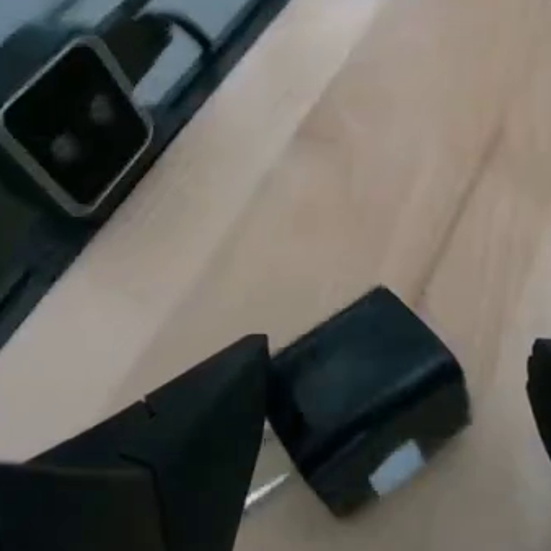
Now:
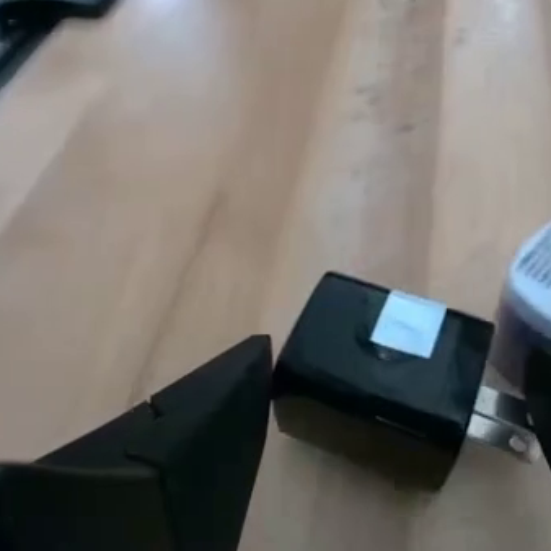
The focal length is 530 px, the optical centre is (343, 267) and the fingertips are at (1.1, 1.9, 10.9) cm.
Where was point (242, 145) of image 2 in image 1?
[522, 83]
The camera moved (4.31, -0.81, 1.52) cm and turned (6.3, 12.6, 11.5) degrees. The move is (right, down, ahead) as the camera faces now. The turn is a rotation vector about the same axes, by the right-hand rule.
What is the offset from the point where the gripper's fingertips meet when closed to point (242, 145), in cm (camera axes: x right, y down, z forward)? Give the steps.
Match in image 1: (522, 83)
Lens distortion: small
With the camera's turn undone = (522, 83) rotated by (-6.3, -12.6, -11.5) degrees = (365, 134)
Shift in x = 365 - 242 = 123 px
Pixels from centre = 365 - 343 = 22 px
Depth = (focal length × move right - pixels from centre × move ahead) / shift = (530 × 4.31 - 22 × 1.52) / 123 = (2284.3 - 33.44) / 123 = 2250.86 / 123 = 18.3 cm
Right of the camera = (x - centre x) × depth / focal length = (242 - 343) × 18.3 / 530 = -3.5 cm
Down from the camera = (y - centre y) × depth / focal length = (145 - 267) × 18.3 / 530 = -4.2 cm
Offset = (right, down, depth) - fingertips = (-3.5, -4.2, 18.3) - (1.1, 1.9, 10.9) = (-4.6, -6.1, 7.4) cm
Would closing now pinch that exact spot? no
